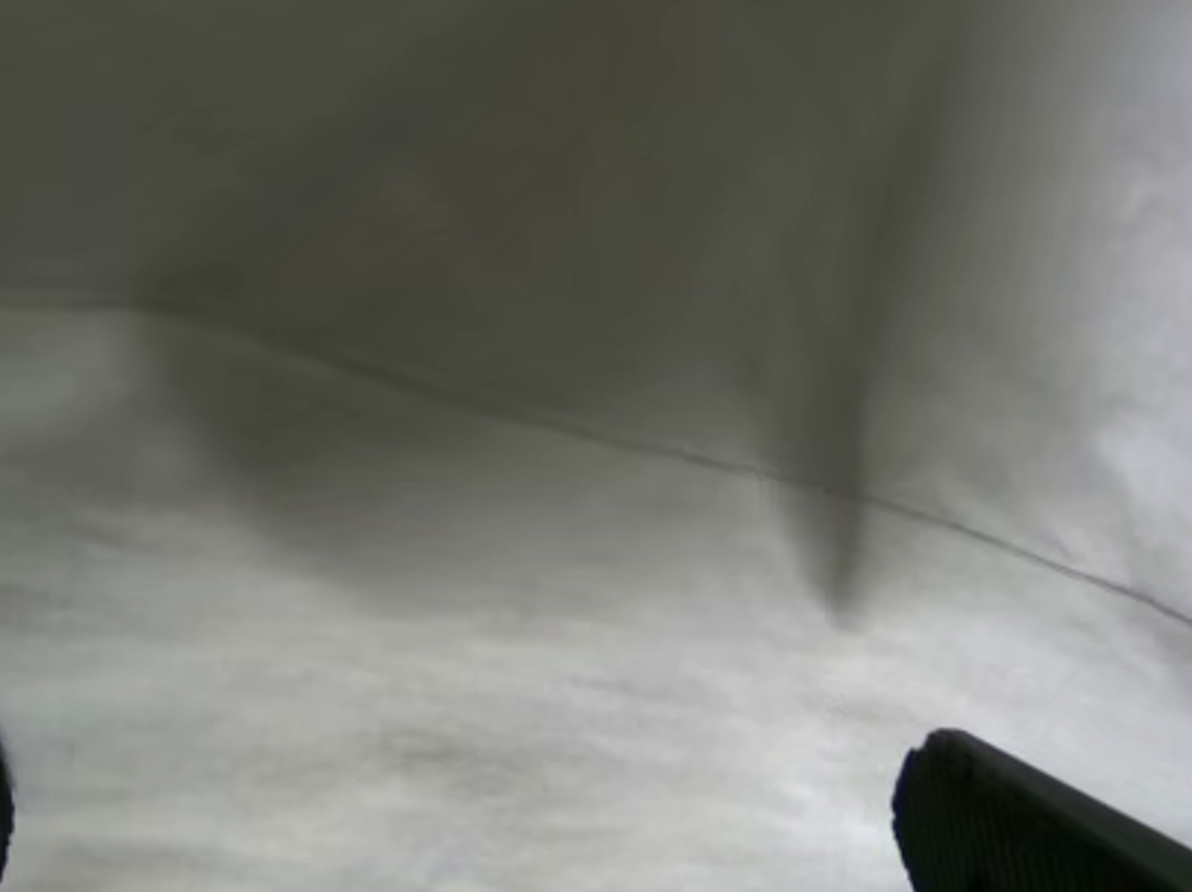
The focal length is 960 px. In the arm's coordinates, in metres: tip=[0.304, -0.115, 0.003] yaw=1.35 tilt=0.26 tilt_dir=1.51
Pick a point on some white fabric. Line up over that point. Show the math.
White fabric: at (485, 374)
Going straight down, the gripper lands at: (418, 704)
Offset right in the picture ≈ 0.007 m
Offset up in the picture ≈ 0.038 m
Picture right, in the arm's axes = (cos(yaw), sin(yaw)) = (cos(1.35), sin(1.35)) = (0.219, 0.976)
Picture up, in the arm's axes = (-sin(yaw), cos(yaw)) = (-0.976, 0.219)
Move = offset right * picture right + offset up * picture up = 0.007 * (0.219, 0.976) + 0.038 * (-0.976, 0.219) = (-0.036, 0.015) m
Target = tip + move = (0.304, -0.115) + (-0.036, 0.015) = (0.268, -0.100) m
Length of the move = sqrt((-0.036)^2 + 0.015^2) = 0.039 m
Lined up already (within 0.02 m)? 0.039 >= 0.02, so no
